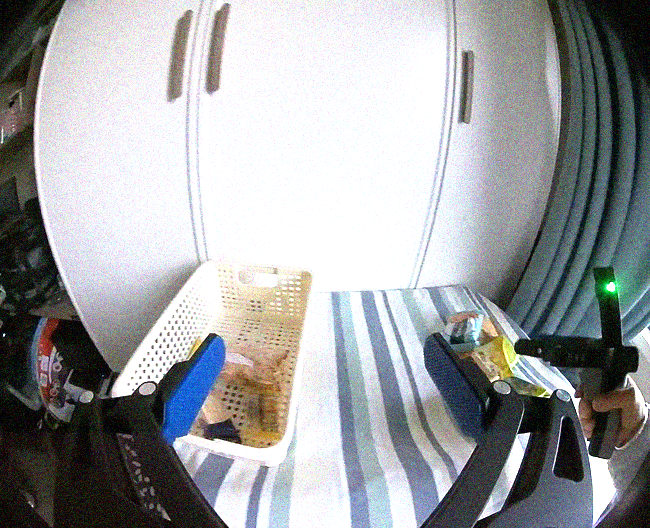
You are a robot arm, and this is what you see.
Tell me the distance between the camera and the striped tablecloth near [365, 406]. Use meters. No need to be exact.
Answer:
Around 0.30 m.
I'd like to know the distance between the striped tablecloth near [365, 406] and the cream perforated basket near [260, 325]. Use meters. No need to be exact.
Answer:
It's about 0.22 m.
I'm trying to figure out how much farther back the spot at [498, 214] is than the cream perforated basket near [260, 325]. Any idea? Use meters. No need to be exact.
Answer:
0.08 m.
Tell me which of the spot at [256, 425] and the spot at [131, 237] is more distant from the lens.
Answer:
It's the spot at [131, 237].
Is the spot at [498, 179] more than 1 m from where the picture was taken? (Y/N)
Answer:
N
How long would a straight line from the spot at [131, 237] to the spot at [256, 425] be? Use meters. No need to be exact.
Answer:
It comes to 0.39 m.
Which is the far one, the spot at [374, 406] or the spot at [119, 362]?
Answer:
The spot at [119, 362].
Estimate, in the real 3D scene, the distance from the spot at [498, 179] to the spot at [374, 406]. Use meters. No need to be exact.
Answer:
Roughly 0.53 m in a straight line.
